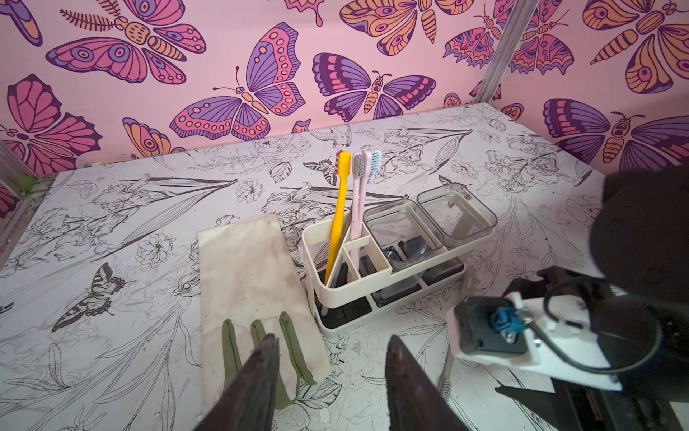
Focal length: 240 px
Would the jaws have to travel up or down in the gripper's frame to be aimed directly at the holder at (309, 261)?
Move down.
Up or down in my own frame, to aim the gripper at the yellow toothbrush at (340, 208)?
Move the gripper down.
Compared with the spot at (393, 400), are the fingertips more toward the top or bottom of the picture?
The fingertips are nearer the top of the picture than the spot at (393, 400).
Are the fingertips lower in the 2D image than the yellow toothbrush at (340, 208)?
Yes.
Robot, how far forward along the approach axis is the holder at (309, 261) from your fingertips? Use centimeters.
It's 12.9 cm.
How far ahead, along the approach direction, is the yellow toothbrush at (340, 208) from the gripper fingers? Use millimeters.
Close to 173 mm.
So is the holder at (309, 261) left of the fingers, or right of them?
Easy: left.
